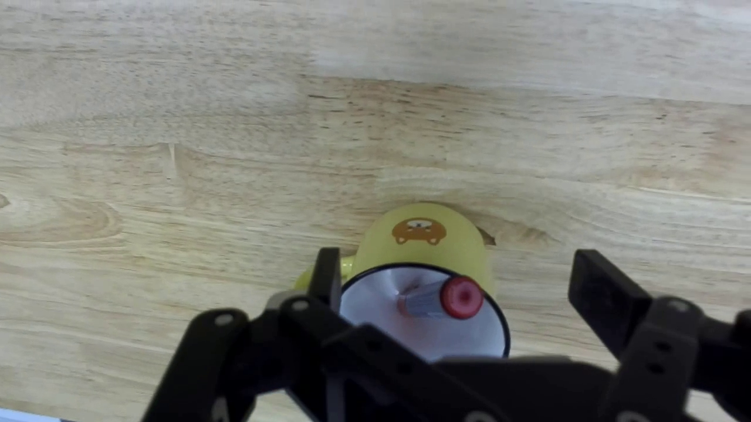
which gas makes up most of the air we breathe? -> nitrogen makes up most of it, at about 78 percent.
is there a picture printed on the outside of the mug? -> yes, there is
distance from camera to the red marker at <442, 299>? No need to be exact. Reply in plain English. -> Depth: 186 millimeters.
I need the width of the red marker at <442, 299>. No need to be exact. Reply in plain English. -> The red marker at <442, 299>: about 16 millimeters.
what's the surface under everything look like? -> it's pale wood with visible grain lines running across it.
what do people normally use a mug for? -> it's normally used for drinking things like coffee or tea.
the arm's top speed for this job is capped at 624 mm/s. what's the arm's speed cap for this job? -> the arm's speed is capped at 624 mm/s.
